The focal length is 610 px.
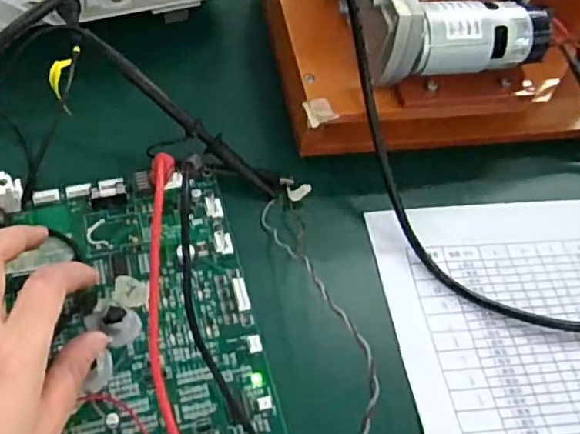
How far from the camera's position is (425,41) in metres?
0.361

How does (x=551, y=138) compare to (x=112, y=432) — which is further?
(x=551, y=138)

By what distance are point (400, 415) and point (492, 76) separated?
21.2 cm

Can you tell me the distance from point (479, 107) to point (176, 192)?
0.208m

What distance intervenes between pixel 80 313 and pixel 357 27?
22.7 cm

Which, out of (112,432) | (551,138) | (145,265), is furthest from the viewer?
(551,138)

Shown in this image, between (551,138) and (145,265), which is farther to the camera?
(551,138)

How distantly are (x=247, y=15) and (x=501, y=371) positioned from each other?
12.14 inches

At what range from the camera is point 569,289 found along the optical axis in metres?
0.412

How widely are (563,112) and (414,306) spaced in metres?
0.177

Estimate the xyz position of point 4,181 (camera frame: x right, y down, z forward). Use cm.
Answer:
(-16.8, -2.1, 34.1)

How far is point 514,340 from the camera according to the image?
0.392 metres

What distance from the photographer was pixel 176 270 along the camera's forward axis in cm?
37.1

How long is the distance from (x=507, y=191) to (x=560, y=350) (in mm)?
135

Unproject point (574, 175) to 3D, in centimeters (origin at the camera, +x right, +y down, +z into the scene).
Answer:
(19.2, -3.4, 44.9)

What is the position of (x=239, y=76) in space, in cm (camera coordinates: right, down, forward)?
(-4.2, -11.2, 46.9)

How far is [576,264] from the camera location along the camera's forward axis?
0.418 meters

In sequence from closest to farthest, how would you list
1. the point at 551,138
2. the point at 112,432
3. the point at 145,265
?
the point at 112,432 → the point at 145,265 → the point at 551,138

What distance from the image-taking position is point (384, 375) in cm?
36.5

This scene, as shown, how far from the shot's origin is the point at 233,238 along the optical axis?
0.392m

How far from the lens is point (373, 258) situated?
0.400 metres

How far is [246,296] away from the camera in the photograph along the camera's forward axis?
367 mm
